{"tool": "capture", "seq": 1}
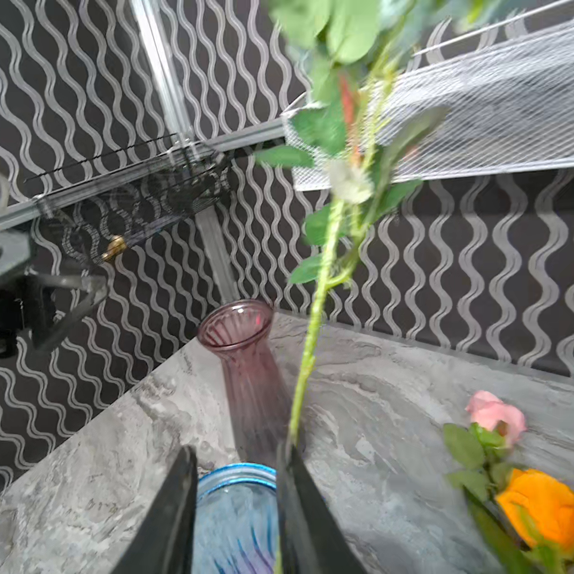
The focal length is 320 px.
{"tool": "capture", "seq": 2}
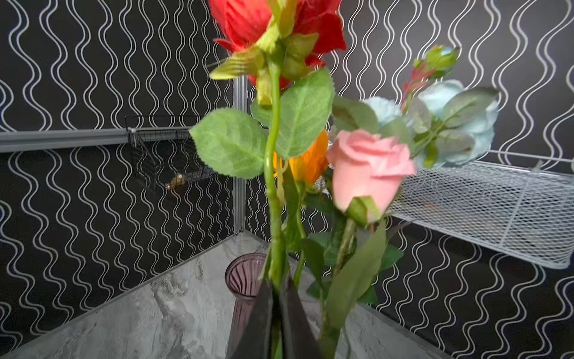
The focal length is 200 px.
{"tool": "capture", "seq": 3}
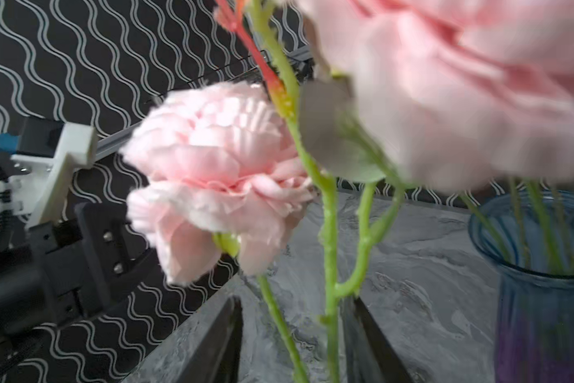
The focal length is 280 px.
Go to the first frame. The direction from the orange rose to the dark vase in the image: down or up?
up
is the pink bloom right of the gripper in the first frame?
Yes.
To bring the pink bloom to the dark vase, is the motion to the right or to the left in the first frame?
left
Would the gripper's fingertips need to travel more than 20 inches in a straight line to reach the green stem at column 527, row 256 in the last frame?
No.
